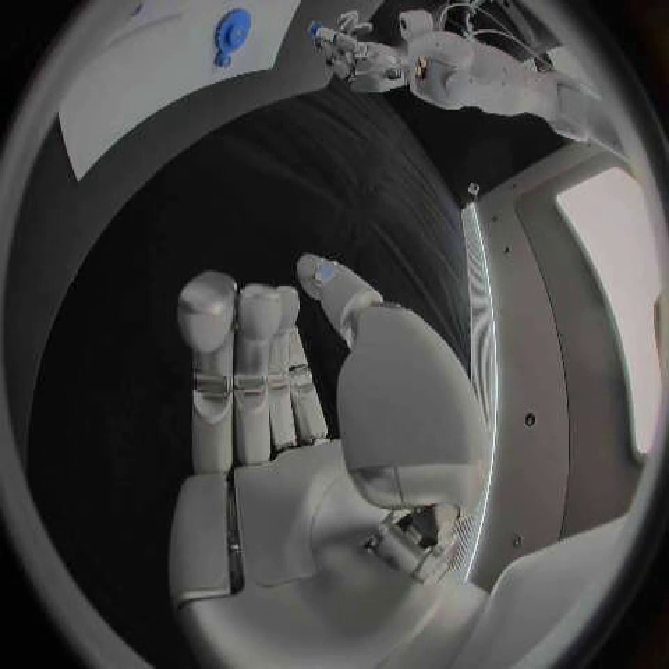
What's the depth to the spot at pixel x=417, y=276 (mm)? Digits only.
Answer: 1006
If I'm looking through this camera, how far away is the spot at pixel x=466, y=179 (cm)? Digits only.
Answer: 179.8
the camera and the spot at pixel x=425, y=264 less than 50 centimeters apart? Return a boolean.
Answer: false
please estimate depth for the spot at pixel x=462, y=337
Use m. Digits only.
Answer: 1.183
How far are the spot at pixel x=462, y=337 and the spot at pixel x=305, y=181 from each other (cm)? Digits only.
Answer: 130.6
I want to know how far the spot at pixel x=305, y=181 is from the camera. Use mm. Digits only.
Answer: 701
